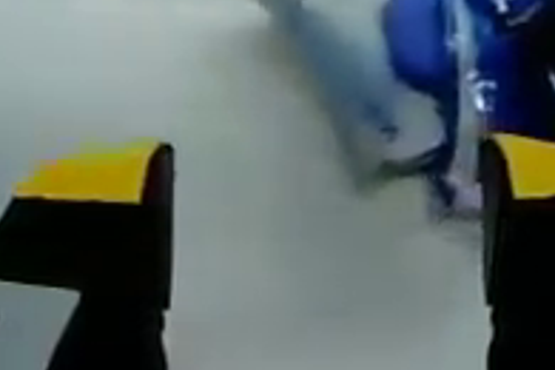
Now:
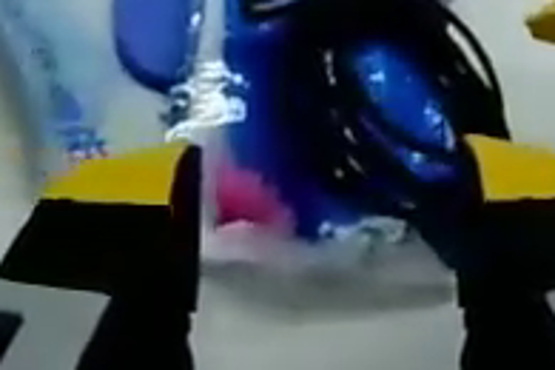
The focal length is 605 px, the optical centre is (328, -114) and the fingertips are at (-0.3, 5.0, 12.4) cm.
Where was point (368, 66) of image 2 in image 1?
out of view
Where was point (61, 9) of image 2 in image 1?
[352, 37]
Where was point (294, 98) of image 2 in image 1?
[526, 95]
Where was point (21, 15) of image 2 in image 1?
[331, 43]
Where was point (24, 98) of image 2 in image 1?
[341, 108]
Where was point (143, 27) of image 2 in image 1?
[413, 47]
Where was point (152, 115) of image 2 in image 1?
[431, 113]
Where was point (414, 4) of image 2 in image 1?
out of view
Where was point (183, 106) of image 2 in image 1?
[455, 105]
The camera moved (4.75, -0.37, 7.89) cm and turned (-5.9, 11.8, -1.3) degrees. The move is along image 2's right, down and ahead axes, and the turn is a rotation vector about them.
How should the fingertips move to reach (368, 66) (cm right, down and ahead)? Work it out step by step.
In image 1: out of view, so can't triangulate
Depth by eye ≈ 22.8 cm
Right of the camera ≈ 1.6 cm
Down from the camera ≈ 7.0 cm
From the fingertips = (right, down, depth) − fingertips = (1.6, 7.0, 22.8) − (-0.3, 5.0, 12.4) = (1.9, 2.0, 10.4) cm
Would the fingertips close on that exact spot? no
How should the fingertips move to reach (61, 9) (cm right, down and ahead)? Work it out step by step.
In image 1: (352, 37)
Lens distortion: too large to triangulate
Depth by eye ≈ 19.6 cm
Right of the camera ≈ -9.4 cm
Down from the camera ≈ 4.4 cm
From the fingertips = (right, down, depth) − fingertips = (-9.4, 4.4, 19.6) − (-0.3, 5.0, 12.4) = (-9.1, -0.6, 7.2) cm
Would the fingertips close on that exact spot? no
